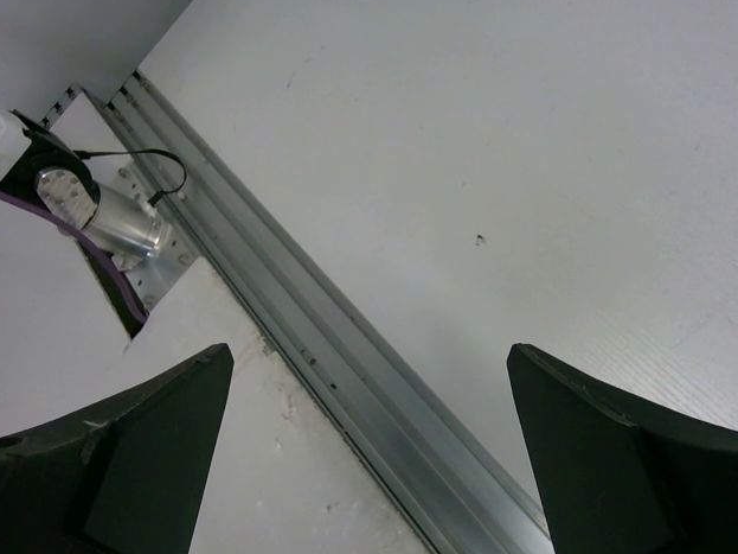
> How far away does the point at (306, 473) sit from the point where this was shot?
386 millimeters
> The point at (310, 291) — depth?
442 millimeters
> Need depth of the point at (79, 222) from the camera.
454 millimeters
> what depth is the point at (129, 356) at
510 millimeters
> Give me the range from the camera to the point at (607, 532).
86 millimeters
